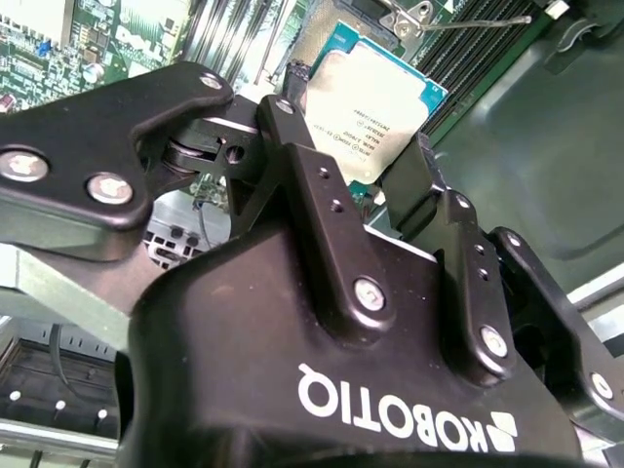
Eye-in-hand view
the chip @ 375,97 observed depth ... 5.0 inches
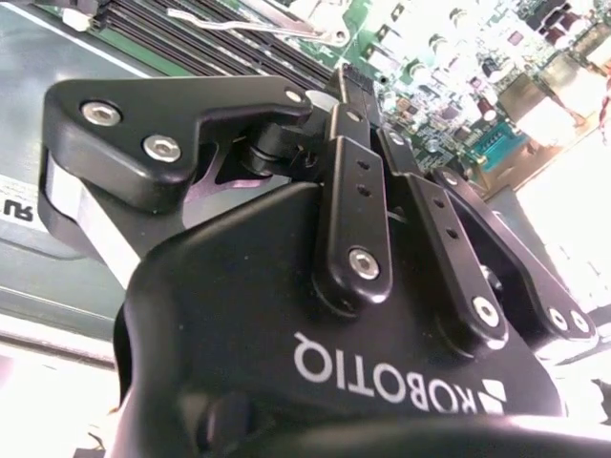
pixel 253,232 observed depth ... 2.7 inches
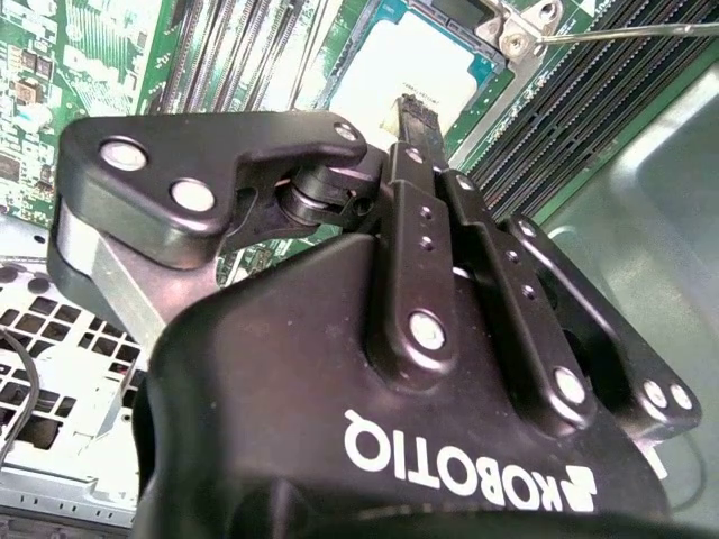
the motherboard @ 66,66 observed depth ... 6.4 inches
